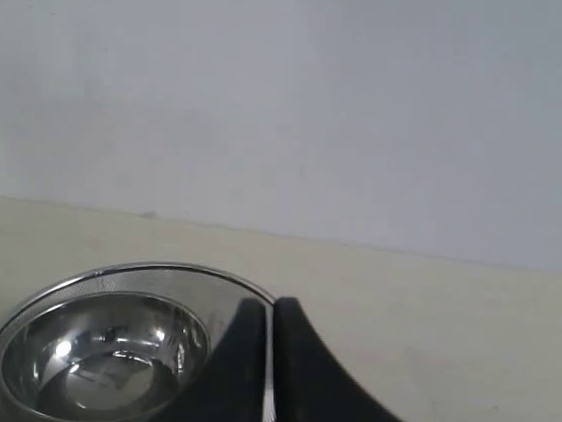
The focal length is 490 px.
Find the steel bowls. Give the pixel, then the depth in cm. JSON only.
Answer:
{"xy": [107, 352], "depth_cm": 34.7}

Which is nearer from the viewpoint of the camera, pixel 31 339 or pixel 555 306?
pixel 31 339

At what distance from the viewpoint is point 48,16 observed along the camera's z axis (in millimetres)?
555

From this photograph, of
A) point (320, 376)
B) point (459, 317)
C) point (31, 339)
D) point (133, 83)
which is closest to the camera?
point (320, 376)

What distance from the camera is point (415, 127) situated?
1.881 ft

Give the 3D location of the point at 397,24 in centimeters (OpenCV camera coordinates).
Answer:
(12.5, -20.0, 53.1)

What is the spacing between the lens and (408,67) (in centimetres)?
54.8

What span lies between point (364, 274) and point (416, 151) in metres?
0.16

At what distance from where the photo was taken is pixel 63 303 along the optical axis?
0.35m

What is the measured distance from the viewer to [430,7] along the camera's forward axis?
0.52 meters

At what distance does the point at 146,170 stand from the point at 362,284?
11.77 inches

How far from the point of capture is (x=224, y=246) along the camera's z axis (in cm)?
59.2

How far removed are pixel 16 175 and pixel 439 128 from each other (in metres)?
0.53

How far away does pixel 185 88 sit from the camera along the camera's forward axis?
575mm

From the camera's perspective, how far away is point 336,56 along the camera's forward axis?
549 millimetres

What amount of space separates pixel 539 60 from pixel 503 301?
265mm

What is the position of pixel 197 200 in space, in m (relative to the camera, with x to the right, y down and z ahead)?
(-0.107, -0.013, 0.632)

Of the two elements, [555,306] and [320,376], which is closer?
[320,376]
